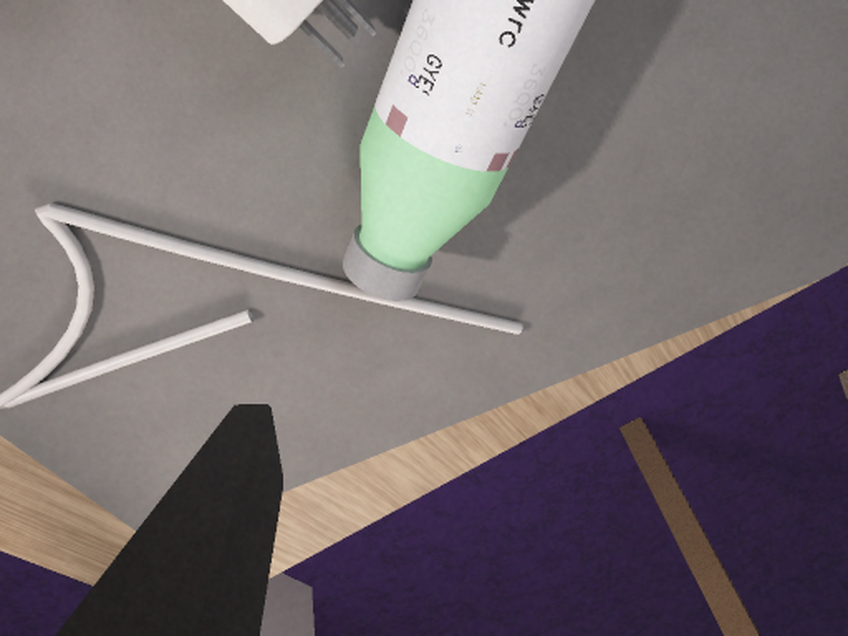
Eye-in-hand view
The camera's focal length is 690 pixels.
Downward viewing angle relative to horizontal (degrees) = 48
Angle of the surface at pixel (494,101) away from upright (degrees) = 88
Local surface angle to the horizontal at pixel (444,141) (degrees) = 18
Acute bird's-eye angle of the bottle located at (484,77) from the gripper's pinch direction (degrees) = 67
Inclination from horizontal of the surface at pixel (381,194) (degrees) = 53
